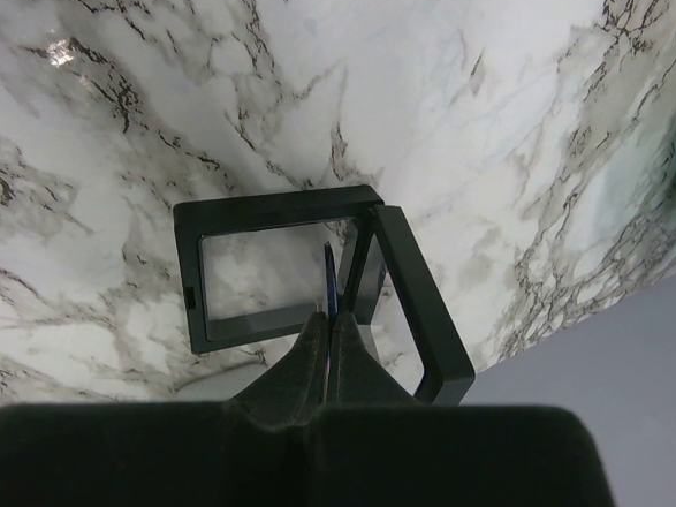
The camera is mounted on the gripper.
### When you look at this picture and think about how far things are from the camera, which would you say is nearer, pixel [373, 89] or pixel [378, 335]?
pixel [373, 89]

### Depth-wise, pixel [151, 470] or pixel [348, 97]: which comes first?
pixel [151, 470]

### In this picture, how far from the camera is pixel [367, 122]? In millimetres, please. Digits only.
145

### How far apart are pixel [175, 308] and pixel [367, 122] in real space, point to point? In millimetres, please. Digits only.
100

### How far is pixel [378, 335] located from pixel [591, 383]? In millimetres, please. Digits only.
223

